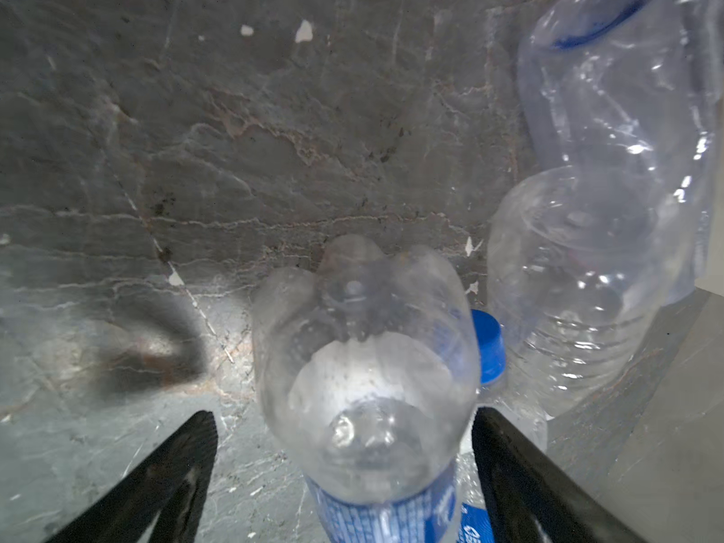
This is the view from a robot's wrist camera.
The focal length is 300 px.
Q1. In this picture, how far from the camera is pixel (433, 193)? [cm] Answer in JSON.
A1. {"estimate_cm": 13.0}

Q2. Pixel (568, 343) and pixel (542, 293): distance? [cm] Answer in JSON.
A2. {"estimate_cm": 3.0}

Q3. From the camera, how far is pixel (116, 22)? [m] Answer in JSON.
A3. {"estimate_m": 0.064}

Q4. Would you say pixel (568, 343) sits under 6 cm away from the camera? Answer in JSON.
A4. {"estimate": false}

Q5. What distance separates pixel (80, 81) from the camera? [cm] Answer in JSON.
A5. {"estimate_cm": 6.5}

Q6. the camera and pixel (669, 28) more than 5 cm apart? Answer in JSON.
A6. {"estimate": true}

